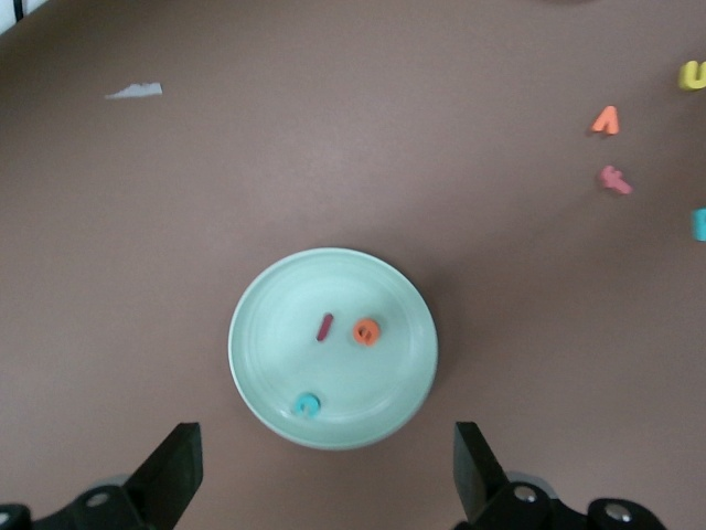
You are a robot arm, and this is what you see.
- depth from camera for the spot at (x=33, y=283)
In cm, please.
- around 41.8 centimetres
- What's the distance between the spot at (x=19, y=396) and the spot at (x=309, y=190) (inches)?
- around 14.4 inches
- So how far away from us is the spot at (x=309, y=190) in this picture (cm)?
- around 40.8 centimetres
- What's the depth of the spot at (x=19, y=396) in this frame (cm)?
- around 43.4 centimetres
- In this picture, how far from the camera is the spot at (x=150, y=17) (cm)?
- around 38.6 centimetres
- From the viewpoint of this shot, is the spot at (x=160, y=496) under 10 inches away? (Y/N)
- Y
